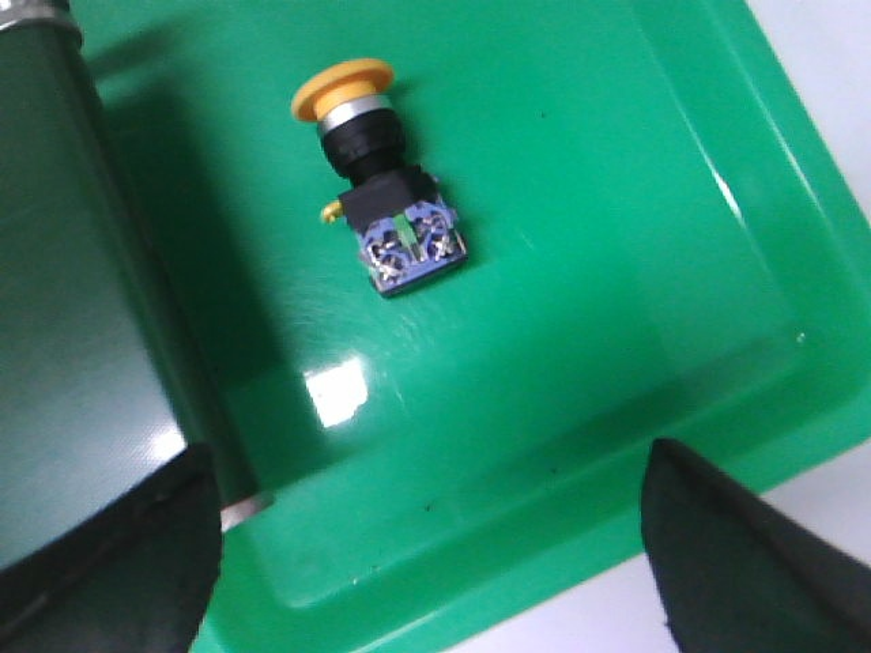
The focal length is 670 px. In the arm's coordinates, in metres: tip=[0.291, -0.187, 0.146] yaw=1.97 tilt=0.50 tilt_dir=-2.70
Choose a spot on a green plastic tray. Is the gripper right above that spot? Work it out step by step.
Green plastic tray: pixel (663, 282)
Spot straight below the gripper: (453, 447)
Offset right in the image ≈ 0.080 m
Offset up in the image ≈ 0.059 m
Image right, in the arm's axes = (cos(yaw), sin(yaw)) = (cos(1.97), sin(1.97)) = (-0.389, 0.921)
Image up, in the arm's axes = (-sin(yaw), cos(yaw)) = (-0.921, -0.389)
Move = offset right · image right + offset up · image up = 0.080 · (-0.389, 0.921) + 0.059 · (-0.921, -0.389) = (-0.085, 0.051) m
New position = tip + move = (0.291, -0.187) + (-0.085, 0.051) = (0.206, -0.136) m
Distance to move = √((-0.085)² + 0.051²) = 0.099 m
Lined up (within 0.02 m)? 0.099 ≥ 0.02, so no
